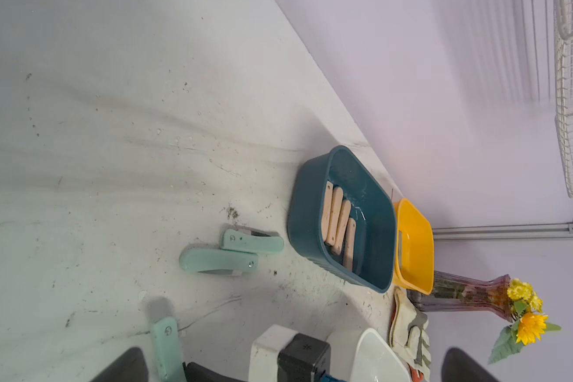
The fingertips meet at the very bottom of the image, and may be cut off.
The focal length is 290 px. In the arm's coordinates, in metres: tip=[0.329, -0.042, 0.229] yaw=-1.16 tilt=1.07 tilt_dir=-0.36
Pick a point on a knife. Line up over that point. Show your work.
Knife: pixel (198, 260)
Where the gripper would land: (81, 308)
Offset right in the picture ≈ 0.093 m
Offset up in the picture ≈ 0.034 m
Picture right, in the arm's axes = (cos(yaw), sin(yaw)) = (cos(-1.16), sin(-1.16)) = (0.399, -0.917)
Picture up, in the arm's axes = (-sin(yaw), cos(yaw)) = (0.917, 0.399)
Move = offset right · picture right + offset up · picture up = 0.093 · (0.399, -0.917) + 0.034 · (0.917, 0.399) = (0.068, -0.072) m
Goal = tip + move = (0.329, -0.042) + (0.068, -0.072) = (0.397, -0.114) m
Distance to move = √(0.068² + (-0.072)²) = 0.099 m
Lined up before moving (within 0.02 m)? 0.099 ≥ 0.02, so no
